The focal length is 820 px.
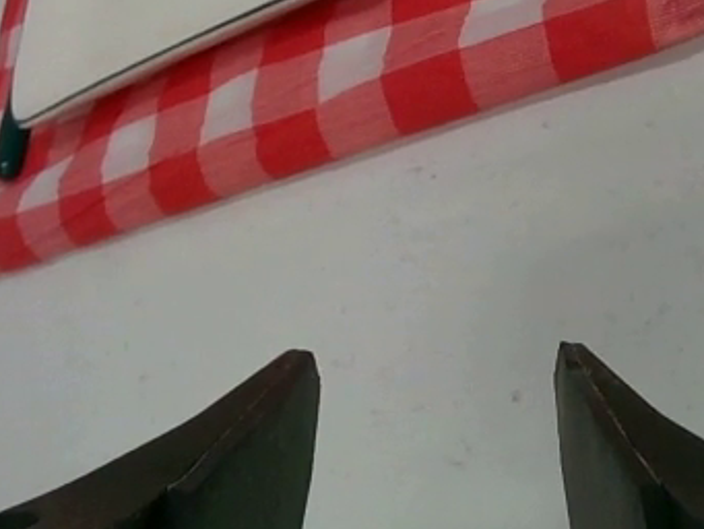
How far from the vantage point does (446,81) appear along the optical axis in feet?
0.911

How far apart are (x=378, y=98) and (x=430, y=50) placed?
26 mm

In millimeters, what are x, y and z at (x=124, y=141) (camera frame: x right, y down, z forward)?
(-102, -56, 389)

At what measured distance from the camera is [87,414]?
0.382 m

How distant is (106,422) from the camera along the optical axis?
0.373 m

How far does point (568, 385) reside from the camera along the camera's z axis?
0.125 metres

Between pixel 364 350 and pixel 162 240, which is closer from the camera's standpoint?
pixel 364 350

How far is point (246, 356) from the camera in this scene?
32.8 centimetres

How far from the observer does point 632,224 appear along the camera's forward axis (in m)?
0.238

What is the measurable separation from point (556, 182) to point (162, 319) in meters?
0.190

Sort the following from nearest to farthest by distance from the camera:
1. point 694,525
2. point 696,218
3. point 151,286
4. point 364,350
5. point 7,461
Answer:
point 694,525
point 696,218
point 364,350
point 151,286
point 7,461

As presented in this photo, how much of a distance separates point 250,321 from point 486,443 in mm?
119

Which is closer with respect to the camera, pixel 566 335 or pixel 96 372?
pixel 566 335

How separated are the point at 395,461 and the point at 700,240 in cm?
12.1

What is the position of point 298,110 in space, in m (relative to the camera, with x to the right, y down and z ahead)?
(-0.020, -0.059, 0.318)

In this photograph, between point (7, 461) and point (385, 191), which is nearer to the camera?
point (385, 191)

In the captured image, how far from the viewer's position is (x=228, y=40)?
365 mm

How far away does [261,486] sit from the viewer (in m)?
0.110

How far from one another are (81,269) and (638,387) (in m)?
0.289

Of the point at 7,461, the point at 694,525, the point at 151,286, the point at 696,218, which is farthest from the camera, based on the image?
the point at 7,461

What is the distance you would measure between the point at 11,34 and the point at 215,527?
19.58 inches

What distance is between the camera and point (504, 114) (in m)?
0.279

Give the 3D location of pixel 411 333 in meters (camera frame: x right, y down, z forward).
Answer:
(0.021, 0.024, 0.279)
